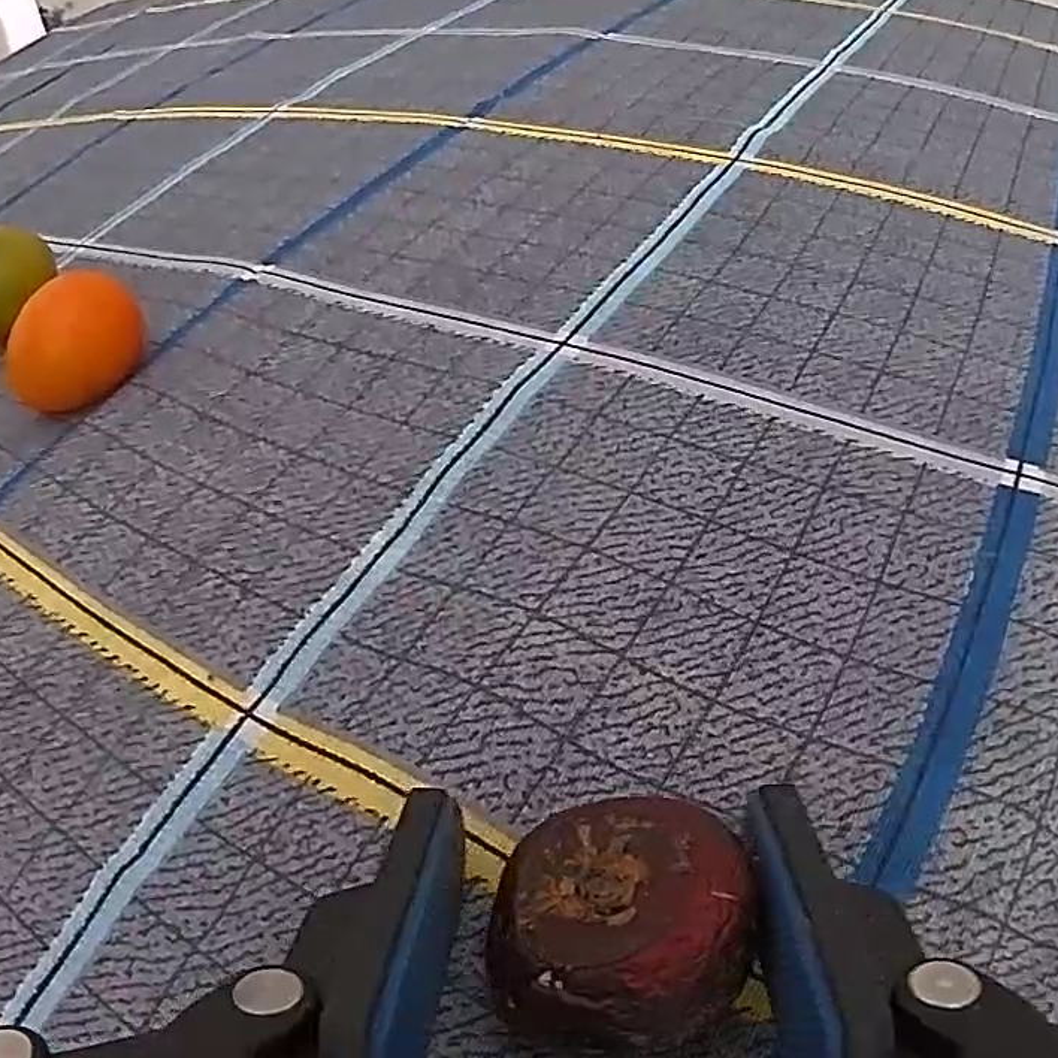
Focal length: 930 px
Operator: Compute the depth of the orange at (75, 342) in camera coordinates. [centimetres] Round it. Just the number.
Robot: 20
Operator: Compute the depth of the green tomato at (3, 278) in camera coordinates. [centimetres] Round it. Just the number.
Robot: 23
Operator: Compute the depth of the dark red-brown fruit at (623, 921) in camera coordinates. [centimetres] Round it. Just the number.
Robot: 9
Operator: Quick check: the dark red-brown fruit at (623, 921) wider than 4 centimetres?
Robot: no
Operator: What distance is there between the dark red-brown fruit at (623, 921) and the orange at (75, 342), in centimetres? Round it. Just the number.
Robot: 20
